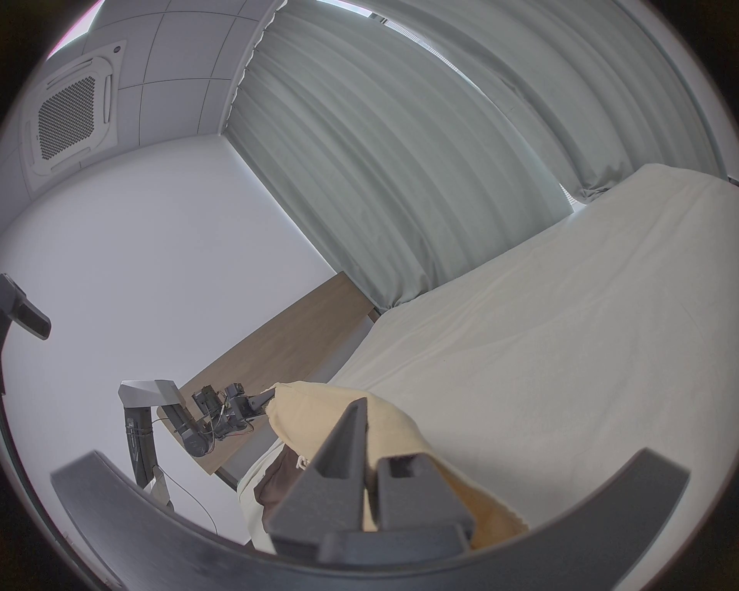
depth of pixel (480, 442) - 11 inches
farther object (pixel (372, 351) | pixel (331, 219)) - pixel (331, 219)
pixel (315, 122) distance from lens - 41 inches
